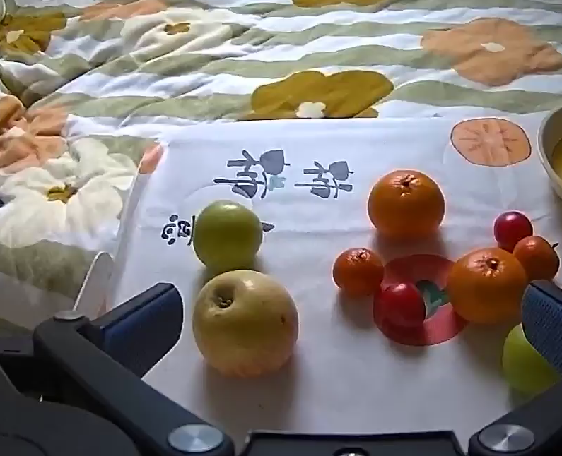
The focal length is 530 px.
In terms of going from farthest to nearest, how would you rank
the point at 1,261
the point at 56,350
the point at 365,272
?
the point at 1,261
the point at 365,272
the point at 56,350

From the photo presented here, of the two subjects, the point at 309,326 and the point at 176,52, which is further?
the point at 176,52

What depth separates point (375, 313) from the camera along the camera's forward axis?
15.05 inches

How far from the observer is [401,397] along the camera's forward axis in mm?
334

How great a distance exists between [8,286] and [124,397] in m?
0.760

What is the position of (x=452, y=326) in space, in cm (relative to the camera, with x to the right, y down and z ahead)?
(12.3, 7.4, 36.5)

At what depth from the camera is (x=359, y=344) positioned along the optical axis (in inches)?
14.49

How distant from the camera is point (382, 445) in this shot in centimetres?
6.6

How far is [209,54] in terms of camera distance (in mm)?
1095

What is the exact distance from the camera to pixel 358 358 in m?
0.359

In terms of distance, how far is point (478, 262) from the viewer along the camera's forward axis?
348mm

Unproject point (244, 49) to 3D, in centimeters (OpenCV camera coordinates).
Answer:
(-8.6, -38.7, 110.5)

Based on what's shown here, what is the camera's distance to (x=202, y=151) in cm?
54.6

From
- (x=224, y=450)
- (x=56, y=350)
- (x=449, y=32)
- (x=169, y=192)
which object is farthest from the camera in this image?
(x=449, y=32)

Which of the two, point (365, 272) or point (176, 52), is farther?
point (176, 52)

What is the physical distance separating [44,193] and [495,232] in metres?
0.739

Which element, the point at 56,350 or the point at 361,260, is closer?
the point at 56,350

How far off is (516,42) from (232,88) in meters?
0.597

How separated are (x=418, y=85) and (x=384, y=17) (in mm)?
319

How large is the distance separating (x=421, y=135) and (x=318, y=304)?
8.98 inches

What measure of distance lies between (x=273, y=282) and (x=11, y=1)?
1417 mm

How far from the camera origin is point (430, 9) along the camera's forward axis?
1117 millimetres

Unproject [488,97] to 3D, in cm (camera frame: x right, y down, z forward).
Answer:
(36.7, -23.0, 86.3)
